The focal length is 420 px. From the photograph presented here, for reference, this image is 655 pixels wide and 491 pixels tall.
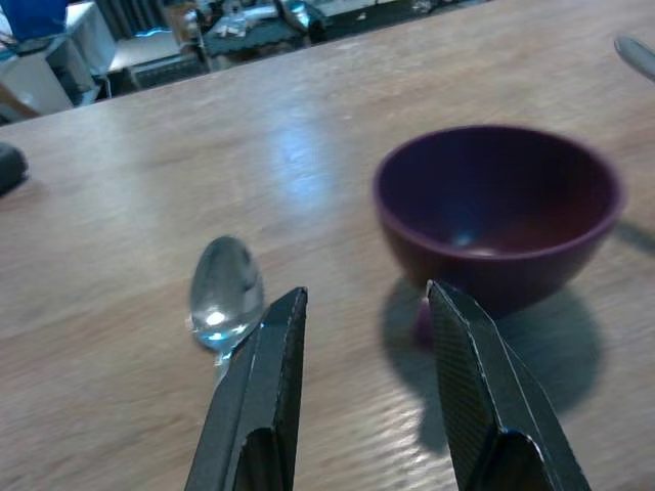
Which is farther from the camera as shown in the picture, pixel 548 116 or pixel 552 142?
pixel 548 116

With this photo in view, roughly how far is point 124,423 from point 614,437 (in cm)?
20.0

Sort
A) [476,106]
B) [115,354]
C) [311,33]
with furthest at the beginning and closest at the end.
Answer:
[311,33] > [476,106] > [115,354]

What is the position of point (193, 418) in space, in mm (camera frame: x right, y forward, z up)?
(-60, 183, -78)

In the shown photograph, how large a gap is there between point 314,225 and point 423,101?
198 mm

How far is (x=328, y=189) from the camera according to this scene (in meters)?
0.304

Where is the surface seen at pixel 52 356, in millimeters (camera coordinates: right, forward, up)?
(-150, 223, -62)

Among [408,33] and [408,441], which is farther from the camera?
[408,33]

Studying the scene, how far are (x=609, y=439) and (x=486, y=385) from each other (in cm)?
11.9

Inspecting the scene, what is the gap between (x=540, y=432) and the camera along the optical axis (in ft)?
0.208

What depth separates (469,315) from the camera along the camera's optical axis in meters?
0.087

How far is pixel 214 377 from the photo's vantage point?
0.648 feet

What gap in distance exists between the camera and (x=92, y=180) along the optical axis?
378mm

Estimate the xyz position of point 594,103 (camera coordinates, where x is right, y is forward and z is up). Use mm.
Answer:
(218, 338, 114)

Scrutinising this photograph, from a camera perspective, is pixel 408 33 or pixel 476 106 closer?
pixel 476 106

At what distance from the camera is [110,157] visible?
41.1cm

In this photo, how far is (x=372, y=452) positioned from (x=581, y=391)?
0.087 m

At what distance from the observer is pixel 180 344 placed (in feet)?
0.710

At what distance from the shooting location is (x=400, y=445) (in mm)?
161

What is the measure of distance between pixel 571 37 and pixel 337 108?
0.931ft

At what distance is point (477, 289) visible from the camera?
0.515 ft

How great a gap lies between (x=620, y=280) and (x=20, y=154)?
1.605 feet

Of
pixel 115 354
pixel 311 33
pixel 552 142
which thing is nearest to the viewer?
pixel 552 142
